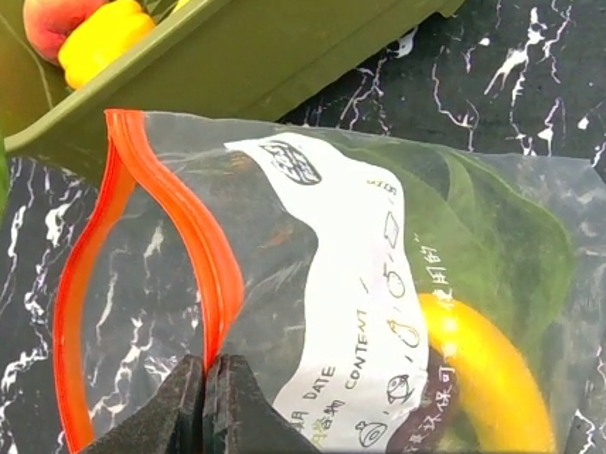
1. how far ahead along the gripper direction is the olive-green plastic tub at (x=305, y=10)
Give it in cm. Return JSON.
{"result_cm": 27.6}
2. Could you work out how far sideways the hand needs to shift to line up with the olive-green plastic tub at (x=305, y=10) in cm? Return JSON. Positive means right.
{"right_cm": 5.1}
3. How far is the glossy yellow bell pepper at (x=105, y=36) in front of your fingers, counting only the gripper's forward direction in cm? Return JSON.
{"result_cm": 37.7}
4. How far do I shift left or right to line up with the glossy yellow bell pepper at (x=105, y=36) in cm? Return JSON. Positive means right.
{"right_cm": -9.0}
